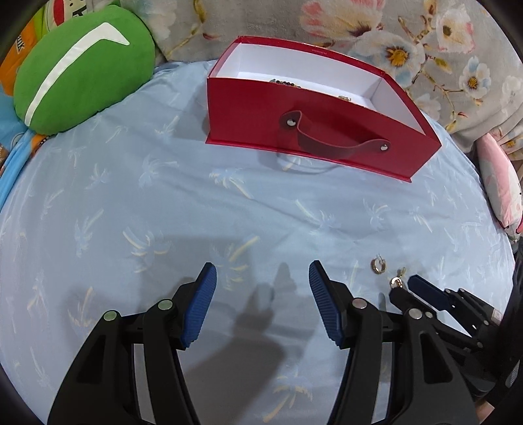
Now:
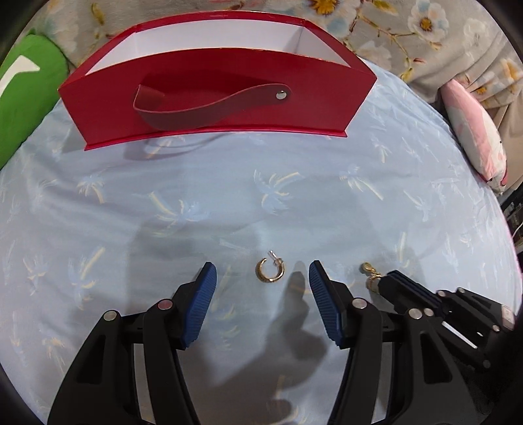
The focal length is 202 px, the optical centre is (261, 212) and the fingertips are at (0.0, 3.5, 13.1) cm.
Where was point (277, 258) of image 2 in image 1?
[382, 259]
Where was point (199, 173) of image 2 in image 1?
[328, 192]
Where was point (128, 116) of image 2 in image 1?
[264, 128]
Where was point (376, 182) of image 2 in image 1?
[428, 219]
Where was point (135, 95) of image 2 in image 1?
[295, 118]
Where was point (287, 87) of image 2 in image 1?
[389, 143]
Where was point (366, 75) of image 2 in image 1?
[435, 143]
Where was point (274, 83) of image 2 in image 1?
[383, 139]
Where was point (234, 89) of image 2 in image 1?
[357, 136]
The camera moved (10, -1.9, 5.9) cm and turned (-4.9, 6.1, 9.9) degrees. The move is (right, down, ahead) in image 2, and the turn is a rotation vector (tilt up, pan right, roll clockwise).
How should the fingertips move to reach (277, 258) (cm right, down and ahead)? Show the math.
Match in image 1: (382, 259)
Lens distortion: too large to triangulate
Depth ≈ 13.6 cm
Right of the camera = (x - centre x) * depth / focal length = (277 - 261) * 13.6 / 202 = 1.1 cm
Down from the camera = (y - centre y) * depth / focal length = (258 - 212) * 13.6 / 202 = 3.1 cm
From the fingertips = (right, down, depth) - fingertips = (1.1, 3.1, 13.6) - (0.0, 3.5, 13.1) = (1.1, -0.4, 0.5) cm
Between the fingers? maybe
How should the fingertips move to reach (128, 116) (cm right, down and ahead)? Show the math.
Match in image 1: (264, 128)
Lens distortion: too large to triangulate
Depth ≈ 15.1 cm
Right of the camera ≈ -13.1 cm
Down from the camera ≈ -9.5 cm
From the fingertips = (right, down, depth) - fingertips = (-13.1, -9.5, 15.1) - (0.0, 3.5, 13.1) = (-13.1, -13.0, 2.0) cm
Between the fingers? no
